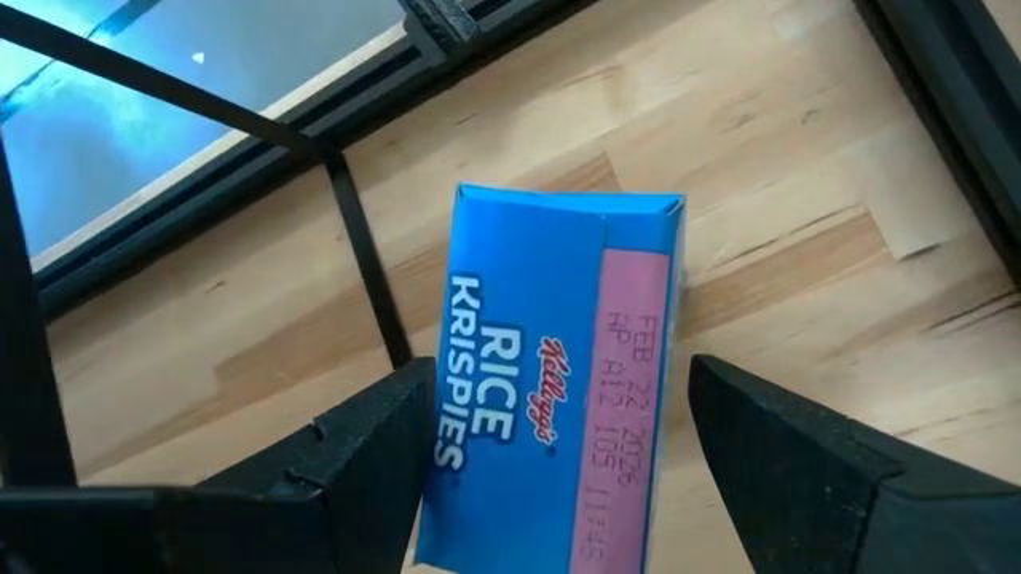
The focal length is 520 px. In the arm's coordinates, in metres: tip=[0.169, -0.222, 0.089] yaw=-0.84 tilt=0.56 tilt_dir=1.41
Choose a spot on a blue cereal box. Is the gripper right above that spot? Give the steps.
Blue cereal box: pixel (551, 375)
Where the gripper would land: (569, 374)
Offset right in the picture ≈ 0.003 m
Offset up in the picture ≈ 0.002 m
Picture right, in the arm's axes = (cos(yaw), sin(yaw)) = (cos(-0.84), sin(-0.84)) = (0.667, -0.745)
Picture up, in the arm's axes = (-sin(yaw), cos(yaw)) = (0.745, 0.667)
Move = offset right * picture right + offset up * picture up = 0.003 * (0.667, -0.745) + 0.002 * (0.745, 0.667) = (0.003, -0.001) m
New position = tip + move = (0.169, -0.222) + (0.003, -0.001) = (0.172, -0.223) m
Distance to move = sqrt(0.003^2 + (-0.001)^2) = 0.003 m
Lined up (within 0.02 m)? 0.003 < 0.02, so yes
